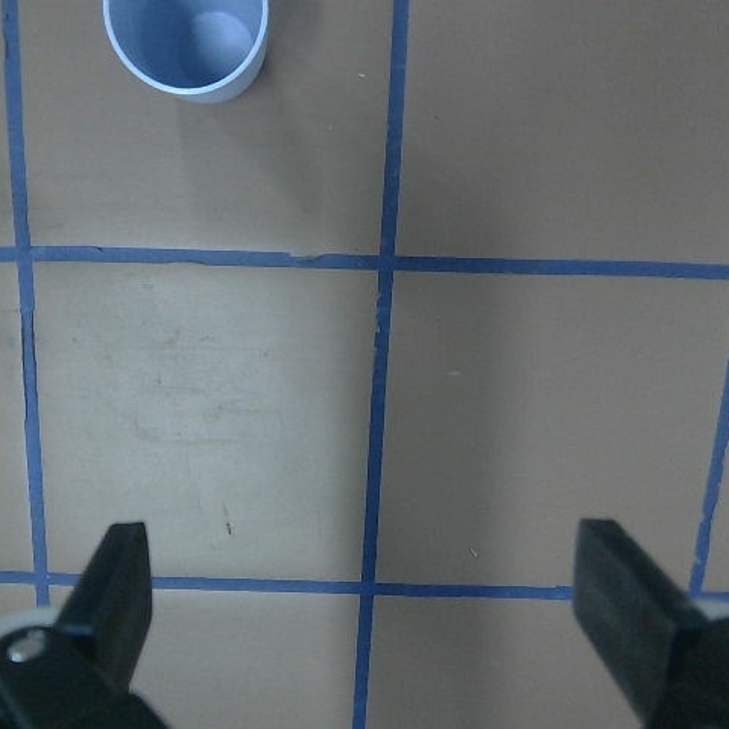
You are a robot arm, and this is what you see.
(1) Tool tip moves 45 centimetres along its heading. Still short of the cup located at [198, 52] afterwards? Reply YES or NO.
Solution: NO
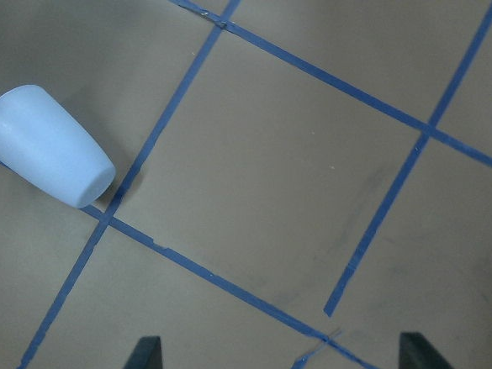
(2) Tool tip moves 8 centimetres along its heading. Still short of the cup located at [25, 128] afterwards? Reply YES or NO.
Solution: YES
